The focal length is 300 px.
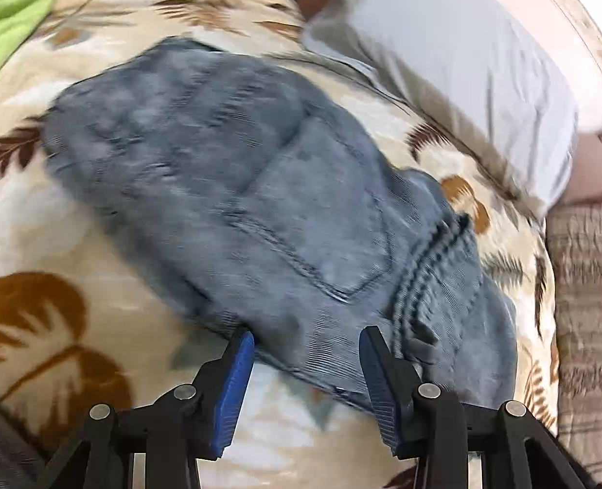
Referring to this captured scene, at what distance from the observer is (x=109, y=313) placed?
155 millimetres

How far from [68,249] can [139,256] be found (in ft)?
0.171

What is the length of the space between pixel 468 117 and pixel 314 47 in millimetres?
303

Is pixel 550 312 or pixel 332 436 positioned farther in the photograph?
pixel 550 312

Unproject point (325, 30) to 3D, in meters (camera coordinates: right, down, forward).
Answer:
(0.038, -0.352, 0.408)

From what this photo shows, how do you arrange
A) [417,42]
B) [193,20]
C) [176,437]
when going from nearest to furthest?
[176,437] → [193,20] → [417,42]

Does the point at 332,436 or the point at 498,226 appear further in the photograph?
the point at 498,226

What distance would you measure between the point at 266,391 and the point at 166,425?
0.134 m

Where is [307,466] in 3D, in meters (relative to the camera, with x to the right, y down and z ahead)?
(0.004, 0.154, 0.170)

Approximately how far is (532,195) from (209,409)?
76.1 centimetres

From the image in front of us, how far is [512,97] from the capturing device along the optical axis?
46.6 cm

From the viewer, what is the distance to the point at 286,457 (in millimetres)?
167

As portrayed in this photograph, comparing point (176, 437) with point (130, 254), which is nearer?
point (176, 437)

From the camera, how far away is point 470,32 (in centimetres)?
41.5

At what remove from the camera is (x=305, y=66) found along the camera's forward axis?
40.0cm

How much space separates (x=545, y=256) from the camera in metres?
0.563

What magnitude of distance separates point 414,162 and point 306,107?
0.822 ft

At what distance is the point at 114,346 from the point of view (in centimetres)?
14.9

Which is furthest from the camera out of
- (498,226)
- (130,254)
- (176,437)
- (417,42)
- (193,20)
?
(498,226)

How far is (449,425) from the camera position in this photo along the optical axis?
0.190 ft

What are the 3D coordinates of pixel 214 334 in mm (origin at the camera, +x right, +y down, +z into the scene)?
(-55, 57, 183)

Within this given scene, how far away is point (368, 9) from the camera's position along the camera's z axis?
375mm

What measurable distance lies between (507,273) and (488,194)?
0.610ft
